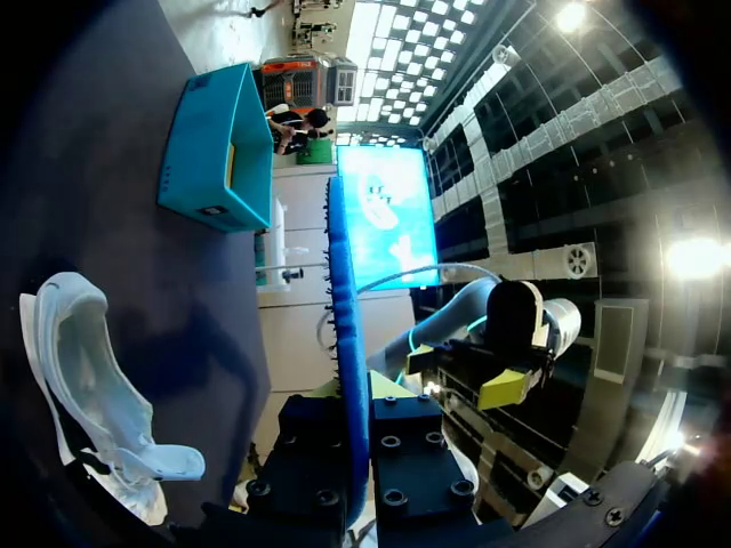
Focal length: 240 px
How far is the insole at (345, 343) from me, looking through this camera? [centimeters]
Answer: 6.6
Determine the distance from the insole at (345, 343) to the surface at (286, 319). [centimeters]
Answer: 225.7
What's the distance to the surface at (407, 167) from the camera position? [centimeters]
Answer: 157.7
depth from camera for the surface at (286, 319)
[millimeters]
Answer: 2175
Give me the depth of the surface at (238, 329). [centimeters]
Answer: 67.8
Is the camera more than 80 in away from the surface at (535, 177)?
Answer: Yes
